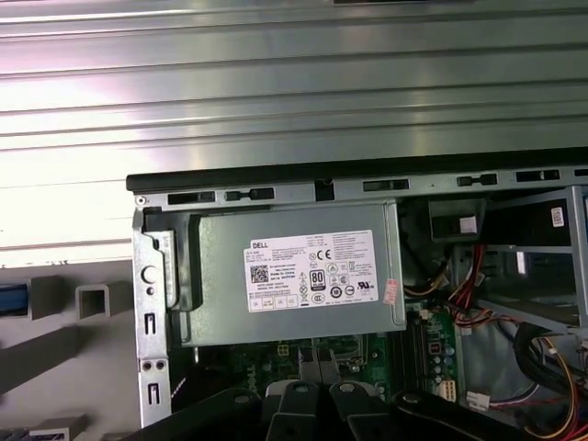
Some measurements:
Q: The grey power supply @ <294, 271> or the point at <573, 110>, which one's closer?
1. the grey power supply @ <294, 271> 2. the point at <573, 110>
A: 1
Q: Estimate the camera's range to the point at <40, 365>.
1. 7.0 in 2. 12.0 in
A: 2
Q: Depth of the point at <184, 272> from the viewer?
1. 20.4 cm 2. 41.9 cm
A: 1
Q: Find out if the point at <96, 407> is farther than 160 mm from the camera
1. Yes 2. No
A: 1
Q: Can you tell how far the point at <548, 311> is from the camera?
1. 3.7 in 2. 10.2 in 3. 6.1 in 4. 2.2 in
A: 2
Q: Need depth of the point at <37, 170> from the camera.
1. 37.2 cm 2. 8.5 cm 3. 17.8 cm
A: 1
